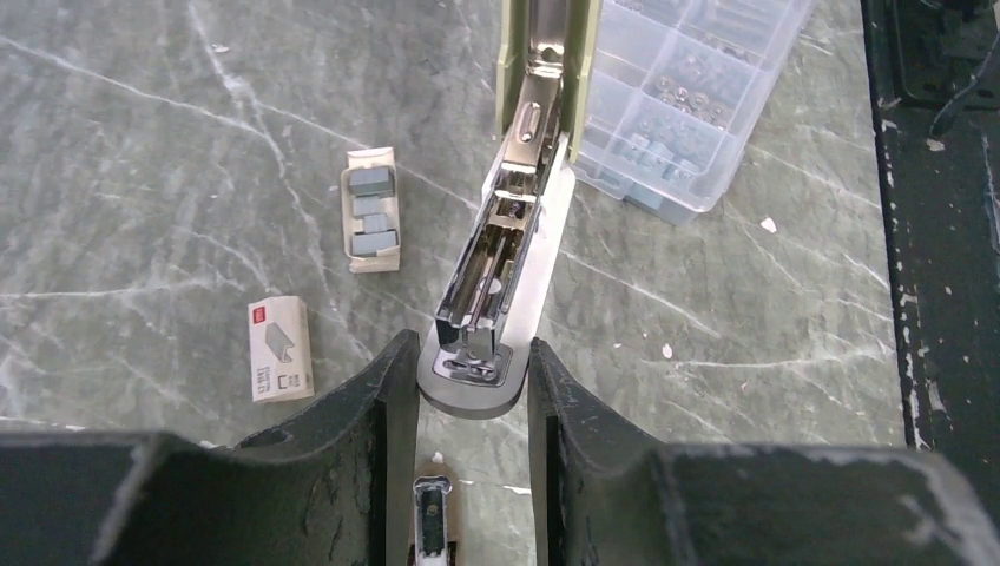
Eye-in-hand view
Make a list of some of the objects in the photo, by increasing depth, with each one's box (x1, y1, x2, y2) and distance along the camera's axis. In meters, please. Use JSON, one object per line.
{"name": "small staple box", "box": [248, 296, 314, 403], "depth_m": 0.272}
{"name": "clear plastic organizer box", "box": [574, 0, 815, 225], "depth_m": 0.303}
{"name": "small staple box", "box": [341, 147, 401, 274], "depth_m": 0.309}

